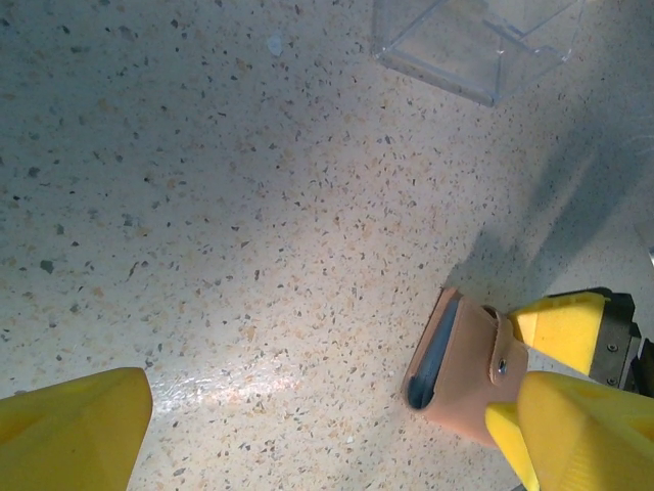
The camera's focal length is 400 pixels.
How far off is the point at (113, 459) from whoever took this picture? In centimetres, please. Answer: 8.0 cm
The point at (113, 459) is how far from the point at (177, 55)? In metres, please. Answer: 0.126 m
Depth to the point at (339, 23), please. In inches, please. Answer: 7.1 in
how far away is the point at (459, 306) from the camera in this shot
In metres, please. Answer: 0.232 m
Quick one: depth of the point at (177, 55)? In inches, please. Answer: 5.5 in
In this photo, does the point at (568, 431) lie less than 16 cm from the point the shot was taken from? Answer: Yep
